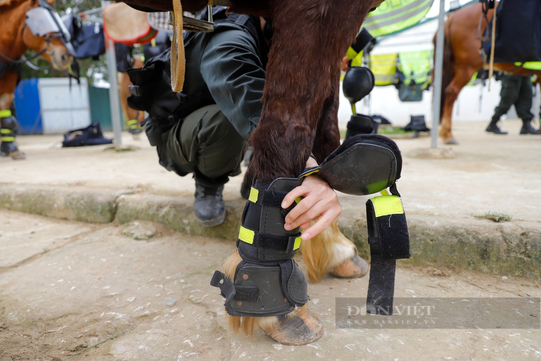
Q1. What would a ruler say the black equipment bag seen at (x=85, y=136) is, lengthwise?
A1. Approximately 0.50 meters

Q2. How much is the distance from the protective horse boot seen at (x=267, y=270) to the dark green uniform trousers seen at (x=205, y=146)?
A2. Approximately 0.60 meters

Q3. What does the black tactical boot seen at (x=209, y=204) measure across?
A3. Approximately 0.10 meters

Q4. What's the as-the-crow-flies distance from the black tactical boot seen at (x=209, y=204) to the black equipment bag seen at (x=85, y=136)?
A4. Approximately 3.58 meters

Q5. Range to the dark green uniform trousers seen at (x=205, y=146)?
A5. Approximately 1.36 meters

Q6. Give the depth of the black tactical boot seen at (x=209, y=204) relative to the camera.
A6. Approximately 1.44 meters

